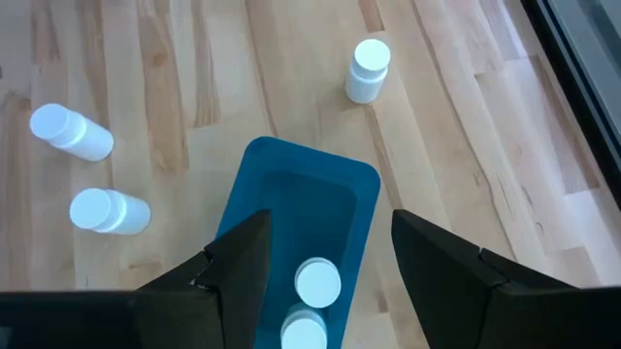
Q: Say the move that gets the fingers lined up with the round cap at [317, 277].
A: It needs 0.2 inches left and 4.3 inches down.
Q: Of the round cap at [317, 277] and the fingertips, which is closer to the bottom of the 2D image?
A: The round cap at [317, 277] is closer to the bottom edge than the fingertips.
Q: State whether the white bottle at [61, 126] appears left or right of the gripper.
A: Left, judging by the image.
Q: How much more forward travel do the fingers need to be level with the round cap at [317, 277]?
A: Around 4.3 inches to go.
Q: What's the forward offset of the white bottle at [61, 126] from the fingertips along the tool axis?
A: About 7.7 inches along the axis.
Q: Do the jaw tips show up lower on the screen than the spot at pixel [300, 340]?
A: No.
